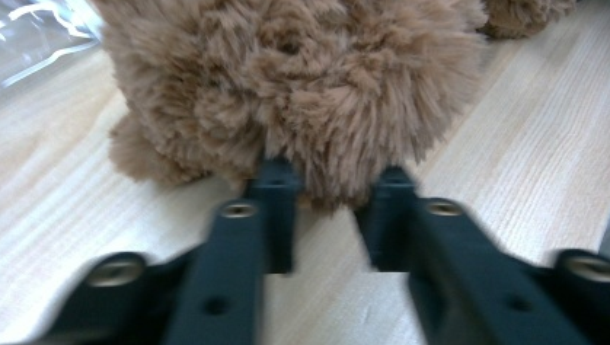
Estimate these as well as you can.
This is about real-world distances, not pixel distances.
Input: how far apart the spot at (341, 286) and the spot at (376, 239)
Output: 5.9 cm
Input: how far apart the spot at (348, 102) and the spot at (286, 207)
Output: 3.5 cm
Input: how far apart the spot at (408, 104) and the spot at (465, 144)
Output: 10.2 cm
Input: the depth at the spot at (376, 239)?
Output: 8.7 cm
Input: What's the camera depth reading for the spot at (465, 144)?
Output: 17.9 cm
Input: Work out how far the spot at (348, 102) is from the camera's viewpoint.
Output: 9.1 cm
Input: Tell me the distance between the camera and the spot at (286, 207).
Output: 8.3 cm
